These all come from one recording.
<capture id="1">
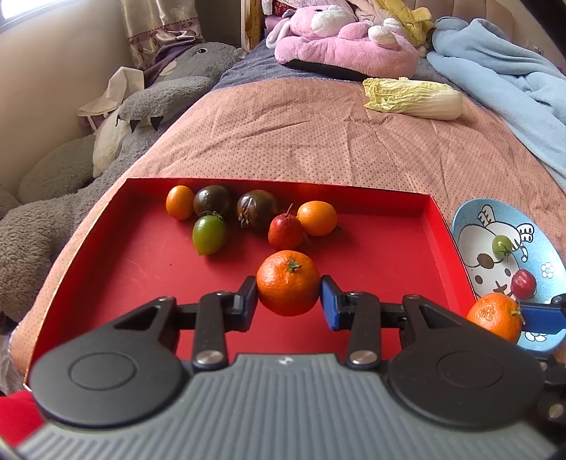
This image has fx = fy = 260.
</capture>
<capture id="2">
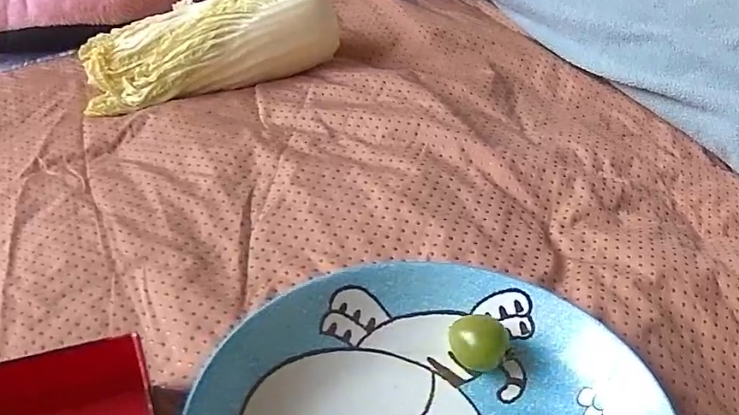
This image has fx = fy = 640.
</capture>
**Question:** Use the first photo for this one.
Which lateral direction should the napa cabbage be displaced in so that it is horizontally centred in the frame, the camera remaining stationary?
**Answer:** left

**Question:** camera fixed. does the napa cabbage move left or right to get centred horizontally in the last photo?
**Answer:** right

